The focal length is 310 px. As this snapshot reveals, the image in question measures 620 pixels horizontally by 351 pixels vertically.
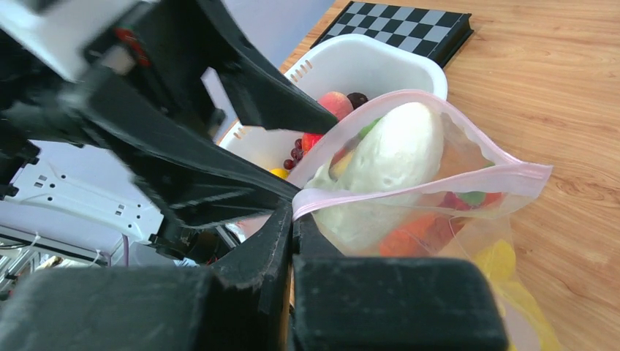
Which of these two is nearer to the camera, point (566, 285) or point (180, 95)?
point (180, 95)

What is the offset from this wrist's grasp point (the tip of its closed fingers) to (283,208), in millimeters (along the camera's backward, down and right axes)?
(11, -3, -4)

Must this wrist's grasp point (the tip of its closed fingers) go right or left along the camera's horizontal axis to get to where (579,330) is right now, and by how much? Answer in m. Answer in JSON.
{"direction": "right", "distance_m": 0.287}

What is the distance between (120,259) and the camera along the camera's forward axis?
772 millimetres

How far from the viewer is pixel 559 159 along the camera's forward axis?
40.4 centimetres

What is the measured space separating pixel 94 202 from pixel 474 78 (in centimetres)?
63.7

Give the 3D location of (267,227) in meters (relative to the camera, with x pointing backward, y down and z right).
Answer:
(-0.113, 0.020, -0.014)

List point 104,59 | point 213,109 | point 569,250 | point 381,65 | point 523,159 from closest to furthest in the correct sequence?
point 104,59 → point 213,109 → point 569,250 → point 523,159 → point 381,65

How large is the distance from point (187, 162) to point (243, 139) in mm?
415

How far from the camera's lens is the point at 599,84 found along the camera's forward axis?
42.3 centimetres

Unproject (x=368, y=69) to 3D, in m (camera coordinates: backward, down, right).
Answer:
(-0.531, -0.176, 0.105)

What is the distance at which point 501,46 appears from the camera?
53.0 centimetres

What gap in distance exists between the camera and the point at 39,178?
1.380ft

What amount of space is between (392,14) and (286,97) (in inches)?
22.59

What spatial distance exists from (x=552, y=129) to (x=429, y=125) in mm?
371

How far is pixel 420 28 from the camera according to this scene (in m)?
0.59

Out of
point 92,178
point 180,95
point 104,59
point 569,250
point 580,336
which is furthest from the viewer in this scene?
point 92,178

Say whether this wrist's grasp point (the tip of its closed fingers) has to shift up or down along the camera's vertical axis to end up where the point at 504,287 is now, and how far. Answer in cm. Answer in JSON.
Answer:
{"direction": "down", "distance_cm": 10.8}

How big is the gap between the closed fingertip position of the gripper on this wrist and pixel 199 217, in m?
0.07

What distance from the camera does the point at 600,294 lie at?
325 mm

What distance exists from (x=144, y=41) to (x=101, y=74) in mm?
33

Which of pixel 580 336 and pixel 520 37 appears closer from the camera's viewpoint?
pixel 580 336

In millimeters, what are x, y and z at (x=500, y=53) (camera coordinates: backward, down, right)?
(-525, -204, 328)

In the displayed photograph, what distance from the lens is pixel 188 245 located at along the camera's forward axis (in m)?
0.56

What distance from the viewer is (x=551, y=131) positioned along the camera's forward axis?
16.70 inches

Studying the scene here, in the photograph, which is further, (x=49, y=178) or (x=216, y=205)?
(x=49, y=178)

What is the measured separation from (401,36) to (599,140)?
365 mm
